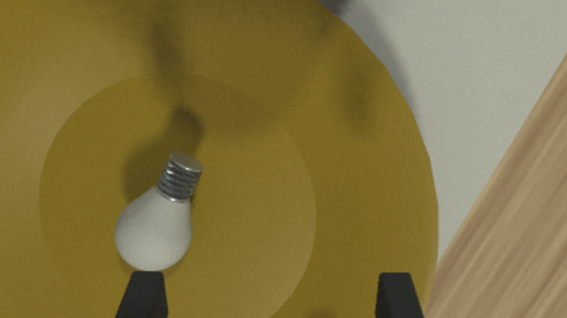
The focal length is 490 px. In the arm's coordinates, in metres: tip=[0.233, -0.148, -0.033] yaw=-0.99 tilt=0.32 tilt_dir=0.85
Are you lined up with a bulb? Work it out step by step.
Bulb: at (160, 218)
Going straight down, the gripper lands at: (290, 212)
Offset right in the picture ≈ -0.044 m
Offset up in the picture ≈ 0.005 m
Picture right, in the arm's axes = (cos(yaw), sin(yaw)) = (cos(-0.99), sin(-0.99)) = (0.549, -0.836)
Picture up, in the arm's axes = (-sin(yaw), cos(yaw)) = (0.836, 0.549)
Move = offset right × picture right + offset up × picture up = -0.044 × (0.549, -0.836) + 0.005 × (0.836, 0.549) = (-0.020, 0.040) m
New position = tip + move = (0.233, -0.148) + (-0.020, 0.040) = (0.213, -0.108) m
Distance to move = √((-0.020)² + 0.040²) = 0.045 m
Lined up (within 0.02 m)? 0.045 ≥ 0.02, so no
